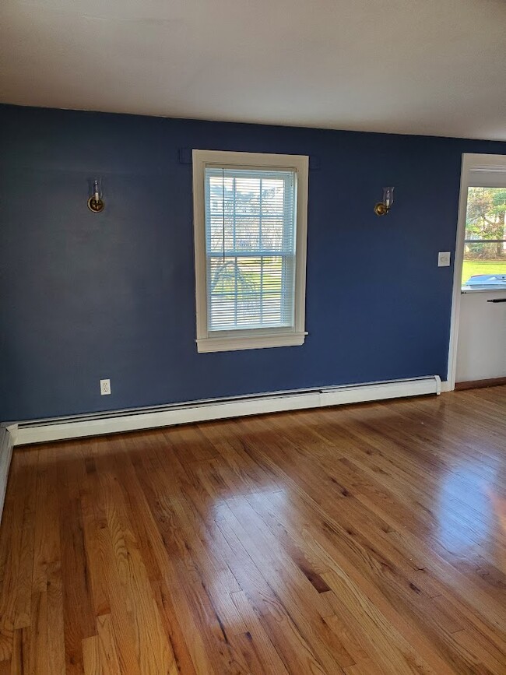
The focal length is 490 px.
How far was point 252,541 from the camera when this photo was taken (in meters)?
2.36

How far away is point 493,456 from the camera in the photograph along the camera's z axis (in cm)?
330

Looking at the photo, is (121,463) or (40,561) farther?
(121,463)

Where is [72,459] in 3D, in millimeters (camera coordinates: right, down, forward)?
(-1194, 806, 3246)

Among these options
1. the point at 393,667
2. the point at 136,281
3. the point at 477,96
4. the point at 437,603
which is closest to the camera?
the point at 393,667

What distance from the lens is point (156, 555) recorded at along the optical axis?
7.38 feet

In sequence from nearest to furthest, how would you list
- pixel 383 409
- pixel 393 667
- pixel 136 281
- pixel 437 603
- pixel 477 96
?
pixel 393 667 → pixel 437 603 → pixel 477 96 → pixel 136 281 → pixel 383 409

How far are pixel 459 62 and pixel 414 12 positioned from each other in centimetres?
66

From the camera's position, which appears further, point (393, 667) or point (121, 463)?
point (121, 463)

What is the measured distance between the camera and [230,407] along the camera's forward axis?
3.95 meters

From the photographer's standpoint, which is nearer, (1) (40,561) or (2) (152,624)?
(2) (152,624)

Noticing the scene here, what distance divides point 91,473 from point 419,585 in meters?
1.97

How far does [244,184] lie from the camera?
3703 mm

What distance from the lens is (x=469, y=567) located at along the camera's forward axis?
217 centimetres

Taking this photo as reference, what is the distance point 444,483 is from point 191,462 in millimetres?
1575

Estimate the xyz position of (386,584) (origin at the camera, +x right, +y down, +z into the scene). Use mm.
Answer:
(560, 1036, 2064)

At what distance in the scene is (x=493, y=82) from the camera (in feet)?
8.64

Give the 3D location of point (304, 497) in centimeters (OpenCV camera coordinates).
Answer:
(29, 90, 275)

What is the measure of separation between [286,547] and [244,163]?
105 inches

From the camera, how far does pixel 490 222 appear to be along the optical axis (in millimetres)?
4707

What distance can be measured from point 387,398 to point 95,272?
2717 mm

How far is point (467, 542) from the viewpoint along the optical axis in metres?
2.35

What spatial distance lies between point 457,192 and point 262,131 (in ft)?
6.21
